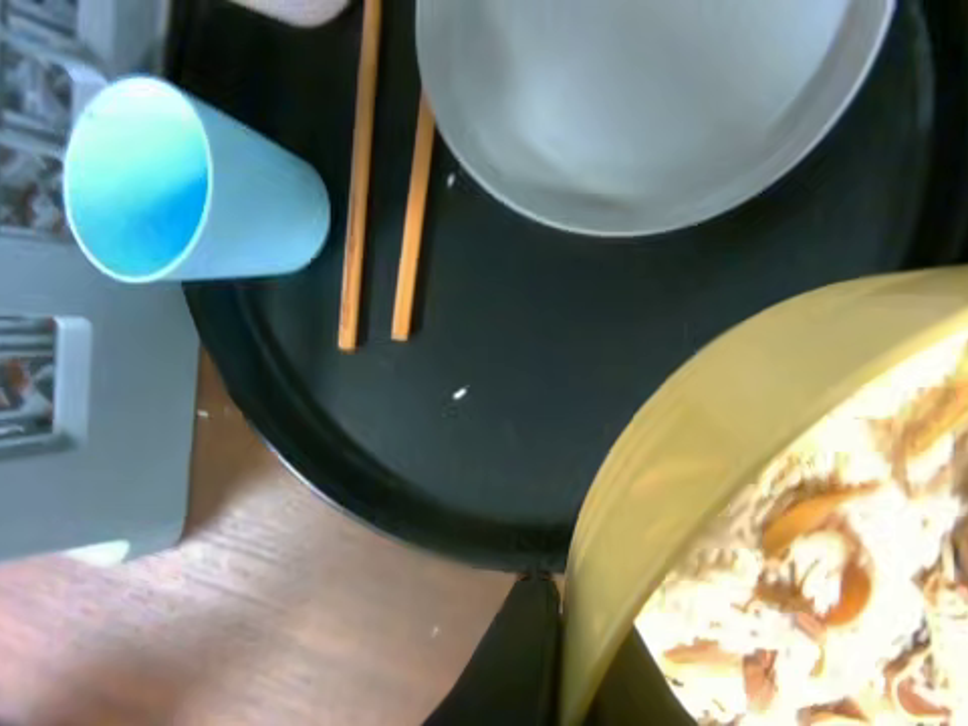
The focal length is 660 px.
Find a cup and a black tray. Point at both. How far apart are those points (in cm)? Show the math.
Cup: pixel (162, 224), depth ≈ 28.1 cm
Black tray: pixel (450, 430), depth ≈ 30.5 cm
Gap across the image ≈ 15.1 cm
Depth gap = 30.5 - 28.1 = 2.4 cm
Straight-line distance = √(gap across the image² + depth gap²) = √(15.1² + 2.4²) = 15.3 cm
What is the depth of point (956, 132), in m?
0.230
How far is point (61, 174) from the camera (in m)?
0.286
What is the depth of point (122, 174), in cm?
26.9
